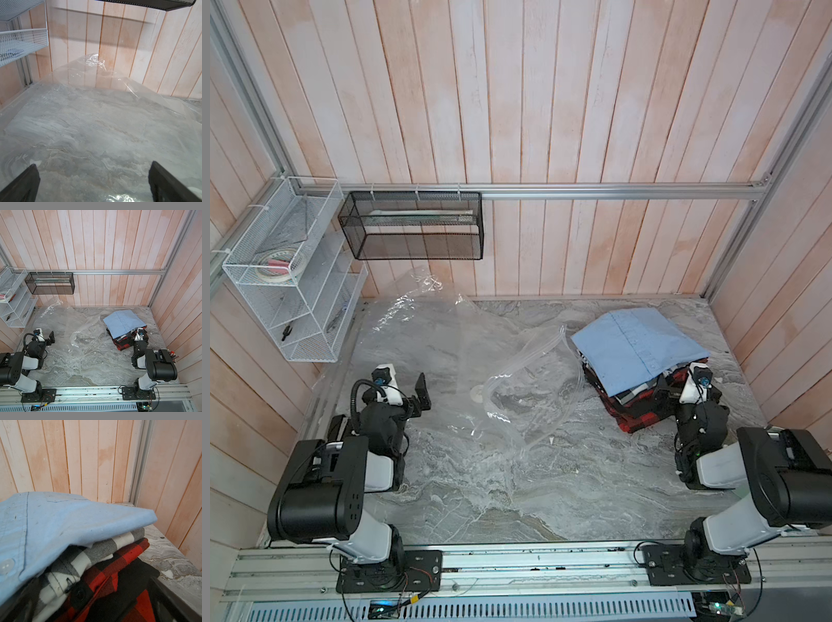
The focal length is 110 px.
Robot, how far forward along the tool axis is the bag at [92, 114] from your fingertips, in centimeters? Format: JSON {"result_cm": 21.4}
